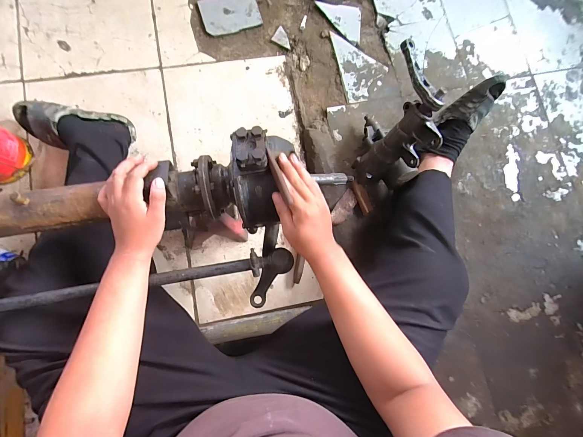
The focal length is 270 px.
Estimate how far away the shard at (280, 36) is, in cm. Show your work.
Opposite edges: (272, 36), (291, 49)
True span ~ 7.7 cm
Span in the image = sqrt((291 - 272)**2 + (49 - 36)**2) = 23 px
Distance = focal length * true span / span in the image = 270 * 7.7 / 23 = 90.4 cm
